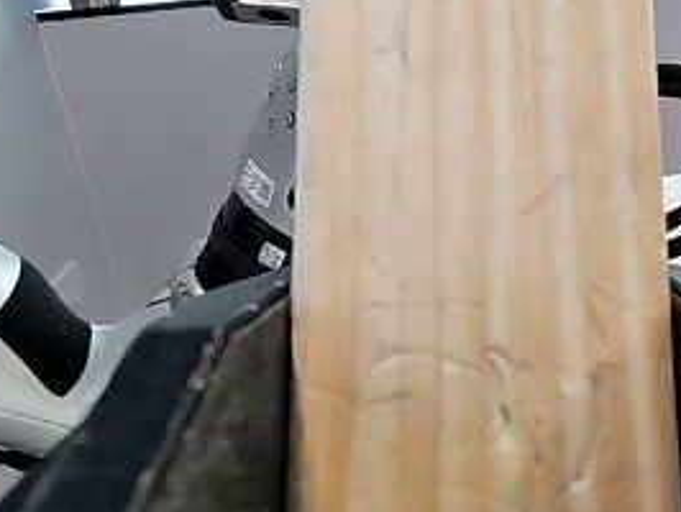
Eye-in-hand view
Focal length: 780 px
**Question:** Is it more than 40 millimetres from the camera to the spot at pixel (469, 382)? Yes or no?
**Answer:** Yes

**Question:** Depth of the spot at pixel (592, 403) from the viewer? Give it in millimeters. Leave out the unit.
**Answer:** 75

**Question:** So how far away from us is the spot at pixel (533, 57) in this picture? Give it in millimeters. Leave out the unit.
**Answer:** 87

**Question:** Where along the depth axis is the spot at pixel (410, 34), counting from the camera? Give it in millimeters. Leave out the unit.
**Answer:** 91

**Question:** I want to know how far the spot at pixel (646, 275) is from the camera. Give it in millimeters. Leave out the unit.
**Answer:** 78

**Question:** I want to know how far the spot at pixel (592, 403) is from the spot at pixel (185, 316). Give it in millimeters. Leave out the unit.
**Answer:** 42

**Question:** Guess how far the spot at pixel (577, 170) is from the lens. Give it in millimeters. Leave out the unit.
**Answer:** 82

